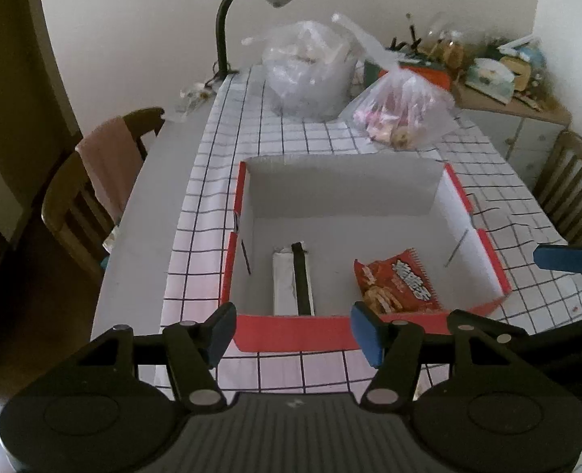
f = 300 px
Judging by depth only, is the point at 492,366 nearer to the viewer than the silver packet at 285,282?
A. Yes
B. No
A. Yes
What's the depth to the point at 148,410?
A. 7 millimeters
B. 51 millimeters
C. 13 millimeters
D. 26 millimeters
B. 51 millimeters
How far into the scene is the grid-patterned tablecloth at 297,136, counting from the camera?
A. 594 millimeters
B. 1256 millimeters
A. 594 millimeters
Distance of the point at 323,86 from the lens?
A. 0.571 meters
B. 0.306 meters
A. 0.571 meters
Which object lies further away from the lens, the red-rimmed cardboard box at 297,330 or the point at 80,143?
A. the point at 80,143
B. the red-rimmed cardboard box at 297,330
A. the point at 80,143
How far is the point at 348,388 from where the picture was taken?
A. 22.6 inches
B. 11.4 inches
B. 11.4 inches
